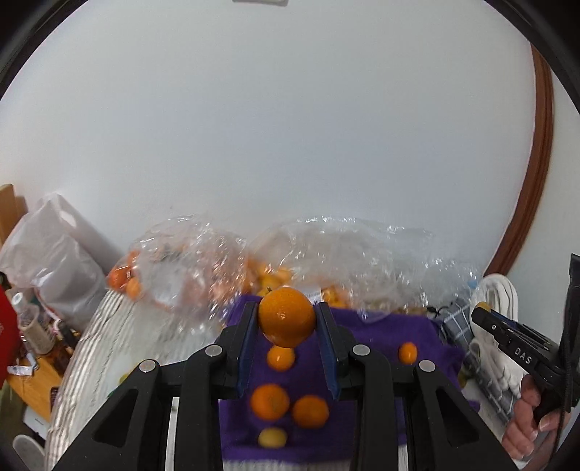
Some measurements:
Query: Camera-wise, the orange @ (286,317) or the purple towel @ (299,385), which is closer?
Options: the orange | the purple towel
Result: the orange
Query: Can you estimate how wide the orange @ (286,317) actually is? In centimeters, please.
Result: 2.8 centimetres
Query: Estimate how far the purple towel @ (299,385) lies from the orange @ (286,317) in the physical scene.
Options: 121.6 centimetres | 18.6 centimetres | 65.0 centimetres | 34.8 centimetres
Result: 18.6 centimetres
